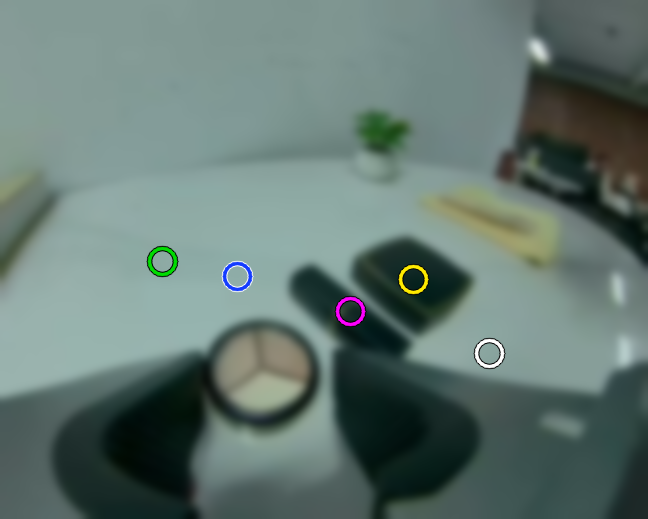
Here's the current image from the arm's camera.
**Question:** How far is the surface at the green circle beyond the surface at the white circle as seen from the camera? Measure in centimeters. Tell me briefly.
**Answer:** I'd say 2.3 centimetres.

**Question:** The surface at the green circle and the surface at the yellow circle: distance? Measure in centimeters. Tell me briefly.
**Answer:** About 17.8 centimetres.

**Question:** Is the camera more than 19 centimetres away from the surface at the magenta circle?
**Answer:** nope

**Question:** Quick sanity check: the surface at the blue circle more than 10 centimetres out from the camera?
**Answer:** yep

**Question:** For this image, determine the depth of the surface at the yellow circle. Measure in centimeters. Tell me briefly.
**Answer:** Estimated at 16.1 centimetres.

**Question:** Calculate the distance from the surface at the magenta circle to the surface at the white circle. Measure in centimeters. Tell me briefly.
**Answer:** Close to 9.3 centimetres.

